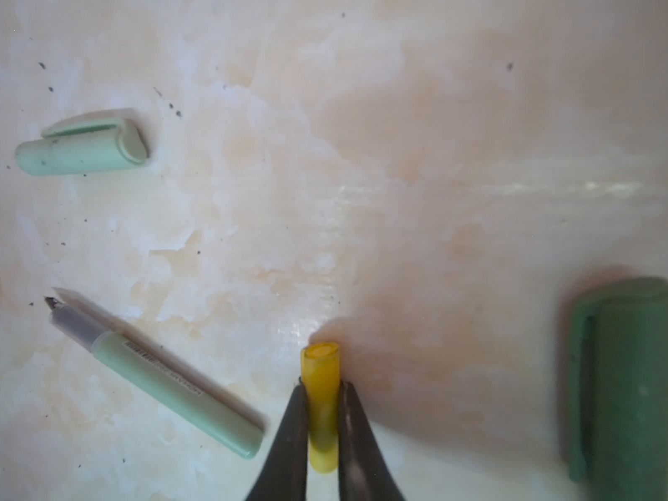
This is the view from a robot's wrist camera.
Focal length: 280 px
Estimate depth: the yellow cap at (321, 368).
9 centimetres.
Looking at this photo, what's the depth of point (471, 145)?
7 centimetres.
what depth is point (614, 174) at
6 centimetres.
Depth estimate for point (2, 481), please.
20 centimetres.
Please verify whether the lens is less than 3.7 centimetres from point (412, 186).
No.
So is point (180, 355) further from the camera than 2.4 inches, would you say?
Yes.
